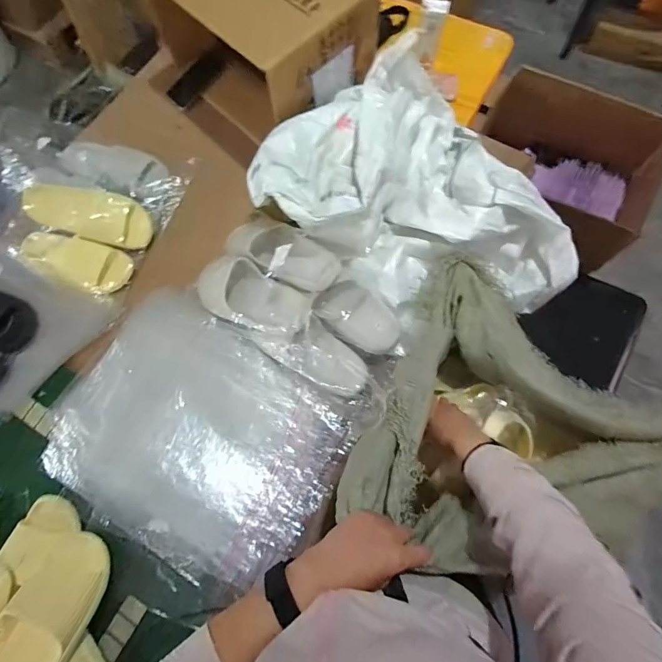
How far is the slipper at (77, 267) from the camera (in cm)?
82.5
